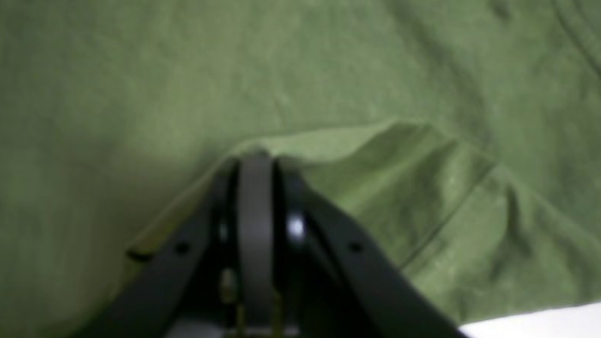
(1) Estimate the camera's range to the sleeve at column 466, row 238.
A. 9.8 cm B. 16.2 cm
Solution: B. 16.2 cm
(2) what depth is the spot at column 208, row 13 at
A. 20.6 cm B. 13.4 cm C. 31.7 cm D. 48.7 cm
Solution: A. 20.6 cm
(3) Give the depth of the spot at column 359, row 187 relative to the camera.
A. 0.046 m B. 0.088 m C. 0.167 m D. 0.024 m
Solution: C. 0.167 m
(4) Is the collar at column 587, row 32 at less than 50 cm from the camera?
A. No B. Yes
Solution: B. Yes
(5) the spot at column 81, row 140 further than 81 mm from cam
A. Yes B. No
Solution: A. Yes
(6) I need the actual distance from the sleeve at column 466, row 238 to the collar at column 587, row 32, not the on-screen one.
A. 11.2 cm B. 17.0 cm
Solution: A. 11.2 cm
